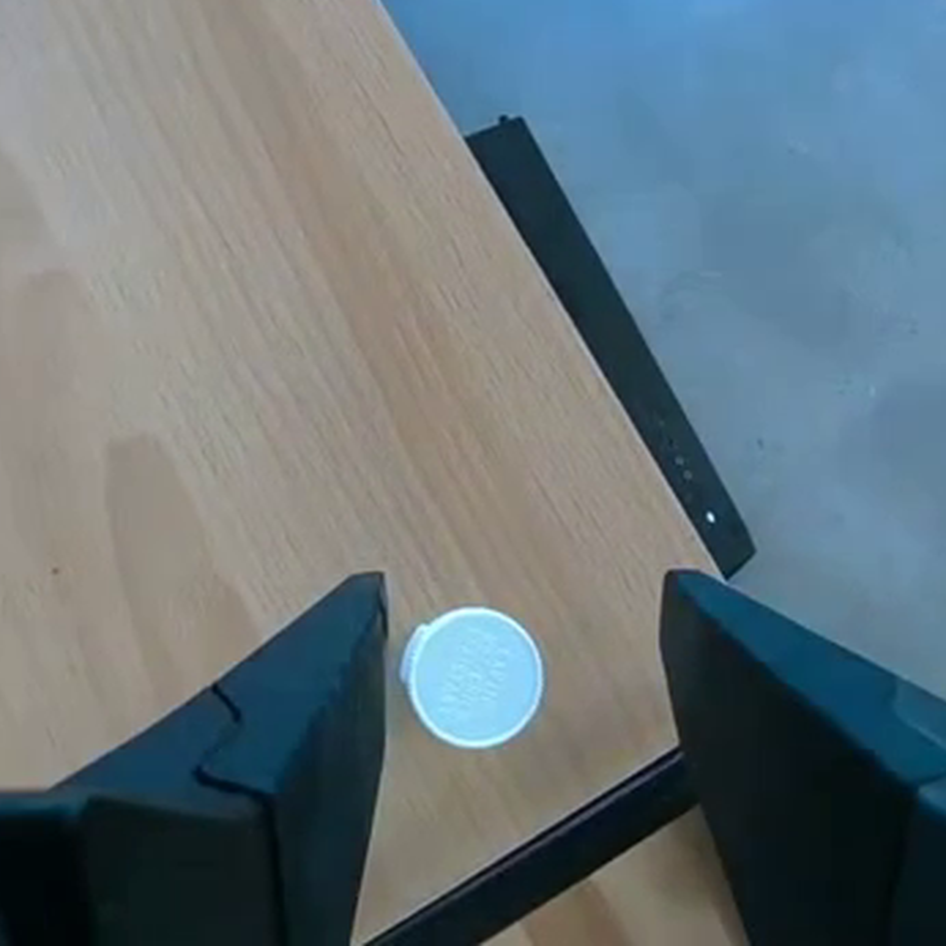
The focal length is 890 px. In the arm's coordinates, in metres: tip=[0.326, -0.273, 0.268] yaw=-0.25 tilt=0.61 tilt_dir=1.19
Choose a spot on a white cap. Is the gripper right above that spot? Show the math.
White cap: at (471, 660)
Going straight down, the gripper lands at: (480, 631)
Offset right in the image ≈ -0.002 m
Offset up in the image ≈ -0.006 m
Image right, in the arm's axes = (cos(yaw), sin(yaw)) = (cos(-0.25), sin(-0.25)) = (0.969, -0.247)
Image up, in the arm's axes = (-sin(yaw), cos(yaw)) = (0.247, 0.969)
Move = offset right × image right + offset up × image up = -0.002 × (0.969, -0.247) + (-0.006) × (0.247, 0.969) = (-0.003, -0.005) m
Goal = tip + move = (0.326, -0.273) + (-0.003, -0.005) = (0.323, -0.278) m
Length of the move = √((-0.003)² + (-0.005)²) = 0.006 m
Lined up (within 0.02 m)? 0.006 < 0.02, so yes
